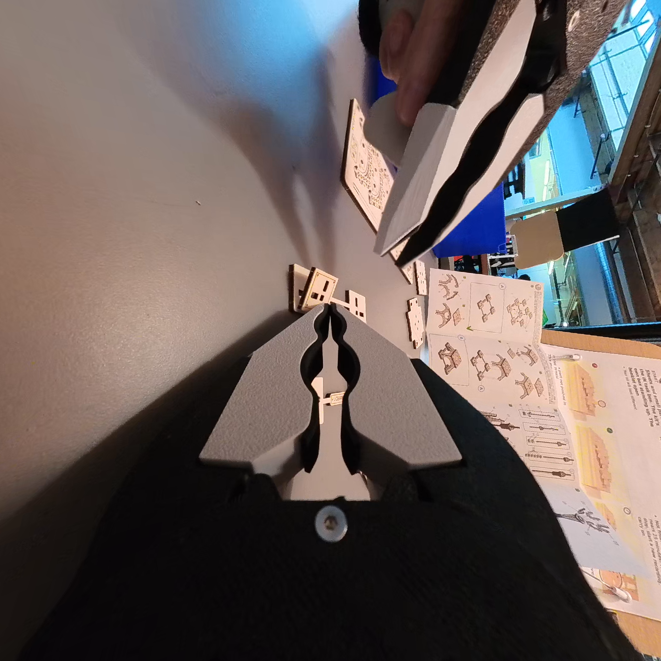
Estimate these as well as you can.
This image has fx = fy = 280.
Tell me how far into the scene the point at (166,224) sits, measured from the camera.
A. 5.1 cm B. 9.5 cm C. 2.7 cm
B.
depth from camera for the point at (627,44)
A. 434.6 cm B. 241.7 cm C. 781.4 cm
A.
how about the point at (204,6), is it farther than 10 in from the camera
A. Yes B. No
B.
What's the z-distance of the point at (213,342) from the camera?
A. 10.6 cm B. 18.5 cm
A.
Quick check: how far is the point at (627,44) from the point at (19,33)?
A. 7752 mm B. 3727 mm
A.
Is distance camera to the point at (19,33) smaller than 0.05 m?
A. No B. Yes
A.
